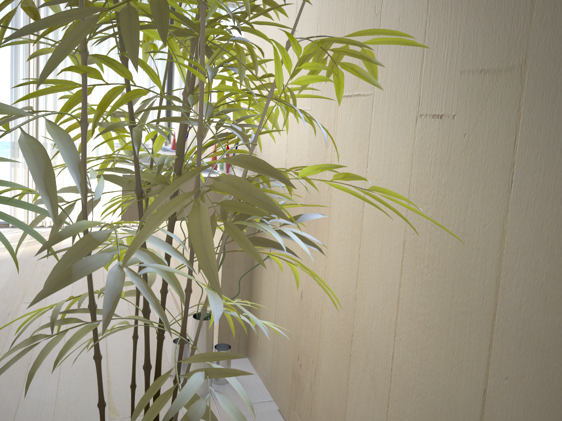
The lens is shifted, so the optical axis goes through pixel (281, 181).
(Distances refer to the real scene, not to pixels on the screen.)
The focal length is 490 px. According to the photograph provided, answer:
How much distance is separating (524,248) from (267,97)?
472 millimetres

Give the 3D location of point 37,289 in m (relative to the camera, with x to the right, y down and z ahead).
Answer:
(-1.35, 0.60, 2.70)

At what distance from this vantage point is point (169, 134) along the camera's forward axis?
4375mm

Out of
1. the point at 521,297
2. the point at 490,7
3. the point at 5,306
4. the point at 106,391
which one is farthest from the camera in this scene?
the point at 5,306

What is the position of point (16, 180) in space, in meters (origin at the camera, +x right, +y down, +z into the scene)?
(-2.12, -0.01, 3.89)

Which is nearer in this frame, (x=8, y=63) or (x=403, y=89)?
(x=403, y=89)

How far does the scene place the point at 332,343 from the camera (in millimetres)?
1349

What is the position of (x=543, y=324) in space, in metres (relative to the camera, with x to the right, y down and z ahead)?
(0.39, 0.21, 0.72)

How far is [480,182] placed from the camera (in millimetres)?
844

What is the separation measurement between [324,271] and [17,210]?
11.1 ft

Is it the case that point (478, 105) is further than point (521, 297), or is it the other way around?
point (478, 105)

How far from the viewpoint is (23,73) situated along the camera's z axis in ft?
12.6

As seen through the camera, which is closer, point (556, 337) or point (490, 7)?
point (556, 337)

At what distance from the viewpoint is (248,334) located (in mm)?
2063

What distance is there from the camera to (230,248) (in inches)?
78.1

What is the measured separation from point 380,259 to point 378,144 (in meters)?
0.27

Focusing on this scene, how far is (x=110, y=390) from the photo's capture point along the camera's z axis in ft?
5.77

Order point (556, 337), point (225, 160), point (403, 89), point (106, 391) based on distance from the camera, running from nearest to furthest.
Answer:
point (225, 160) → point (556, 337) → point (403, 89) → point (106, 391)

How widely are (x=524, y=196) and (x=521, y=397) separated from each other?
312 millimetres

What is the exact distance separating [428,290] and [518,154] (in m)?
0.34

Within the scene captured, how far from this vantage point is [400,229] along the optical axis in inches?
41.7

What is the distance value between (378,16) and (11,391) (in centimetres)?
173

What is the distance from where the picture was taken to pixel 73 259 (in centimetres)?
56
